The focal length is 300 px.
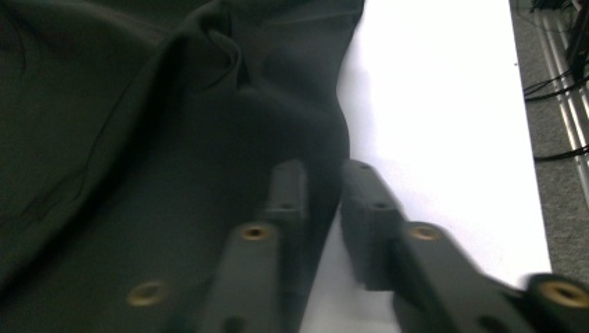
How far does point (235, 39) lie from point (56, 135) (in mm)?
98

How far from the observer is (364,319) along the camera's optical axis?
109 millimetres

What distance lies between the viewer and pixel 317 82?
0.14 metres

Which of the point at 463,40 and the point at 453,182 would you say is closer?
the point at 453,182

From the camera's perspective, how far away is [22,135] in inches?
5.53

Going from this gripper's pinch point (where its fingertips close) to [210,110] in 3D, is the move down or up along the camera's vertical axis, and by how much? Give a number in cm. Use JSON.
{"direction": "up", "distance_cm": 3.3}

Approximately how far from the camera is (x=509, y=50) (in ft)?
0.47

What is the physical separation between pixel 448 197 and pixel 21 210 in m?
0.17

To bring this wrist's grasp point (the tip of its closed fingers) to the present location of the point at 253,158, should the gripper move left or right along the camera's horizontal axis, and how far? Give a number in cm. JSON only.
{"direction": "left", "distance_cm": 2.6}

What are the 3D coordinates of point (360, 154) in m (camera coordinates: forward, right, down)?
(0.116, 0.025, -0.004)

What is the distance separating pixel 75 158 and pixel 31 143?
0.02 meters

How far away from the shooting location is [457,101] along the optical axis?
0.449 feet

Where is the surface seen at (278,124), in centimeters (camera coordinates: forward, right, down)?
(13.4, -0.7, -1.9)

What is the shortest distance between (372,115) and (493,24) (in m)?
0.09

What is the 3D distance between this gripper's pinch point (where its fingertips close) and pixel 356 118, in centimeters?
3.5

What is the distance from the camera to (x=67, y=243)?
0.12 m

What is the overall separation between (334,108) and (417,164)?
0.04 m

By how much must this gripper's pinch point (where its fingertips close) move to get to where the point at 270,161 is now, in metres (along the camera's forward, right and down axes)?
(0.012, -0.019, -0.008)

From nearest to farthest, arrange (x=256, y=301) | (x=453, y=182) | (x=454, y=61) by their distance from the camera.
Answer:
(x=256, y=301) → (x=453, y=182) → (x=454, y=61)

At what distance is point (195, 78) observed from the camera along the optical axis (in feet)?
0.48

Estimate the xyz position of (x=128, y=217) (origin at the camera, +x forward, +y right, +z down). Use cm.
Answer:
(12.3, -6.8, 2.1)

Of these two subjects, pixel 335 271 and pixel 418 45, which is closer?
pixel 335 271

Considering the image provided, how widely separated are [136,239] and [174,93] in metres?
0.07

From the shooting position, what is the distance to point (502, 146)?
4.96 inches

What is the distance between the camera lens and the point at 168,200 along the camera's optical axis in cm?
12.5

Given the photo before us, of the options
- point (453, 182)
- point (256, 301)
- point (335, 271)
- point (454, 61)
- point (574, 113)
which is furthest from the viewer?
point (574, 113)

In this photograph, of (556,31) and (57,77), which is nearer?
(57,77)
